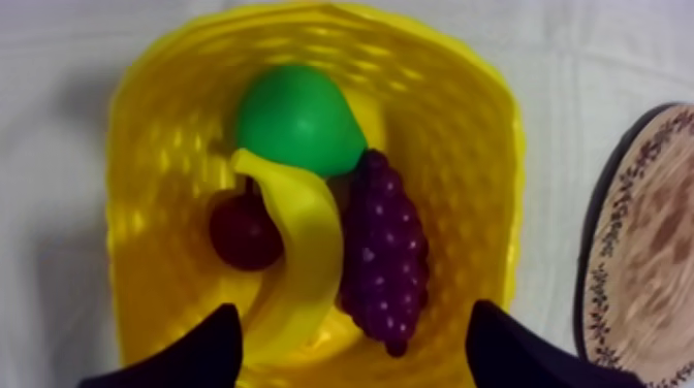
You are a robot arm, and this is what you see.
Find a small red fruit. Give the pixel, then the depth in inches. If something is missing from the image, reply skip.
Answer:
(243, 231), 9 in
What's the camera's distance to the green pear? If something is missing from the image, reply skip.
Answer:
8 in
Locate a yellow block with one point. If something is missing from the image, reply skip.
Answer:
skip
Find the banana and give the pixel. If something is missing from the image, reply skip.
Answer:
(300, 249)
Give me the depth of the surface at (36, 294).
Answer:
11 in
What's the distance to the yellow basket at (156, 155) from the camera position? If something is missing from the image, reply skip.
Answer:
8 in
